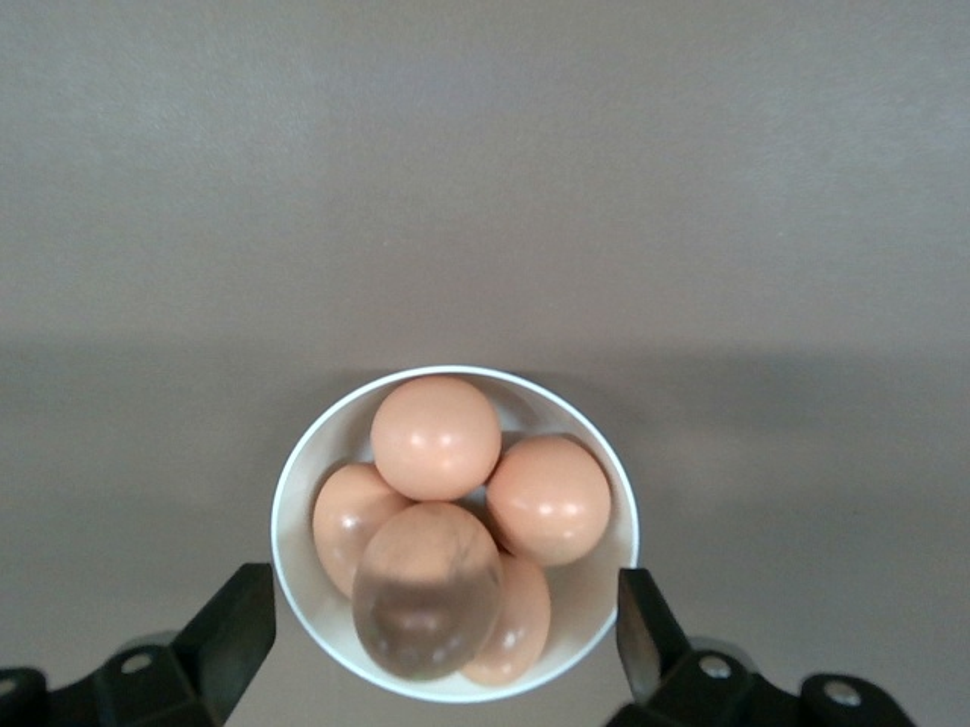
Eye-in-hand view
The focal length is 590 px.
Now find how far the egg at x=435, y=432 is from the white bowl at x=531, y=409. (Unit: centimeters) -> They're about 4.1 centimeters apart.
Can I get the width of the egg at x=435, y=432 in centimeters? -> 4.1 centimeters, roughly.
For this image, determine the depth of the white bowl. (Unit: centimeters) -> About 20.1 centimeters.
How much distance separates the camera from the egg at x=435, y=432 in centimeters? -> 17.4 centimeters from the camera.
